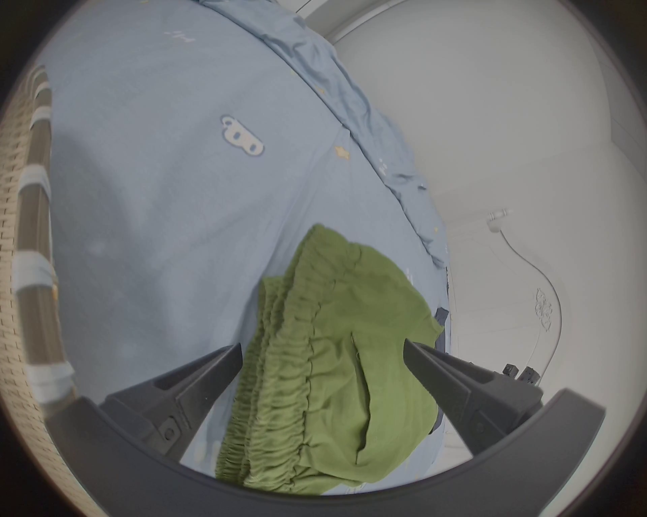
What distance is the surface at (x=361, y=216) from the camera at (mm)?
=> 267
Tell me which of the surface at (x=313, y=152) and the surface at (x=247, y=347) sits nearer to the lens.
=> surface at (x=247, y=347)
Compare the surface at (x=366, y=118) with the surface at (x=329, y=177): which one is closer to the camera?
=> surface at (x=329, y=177)
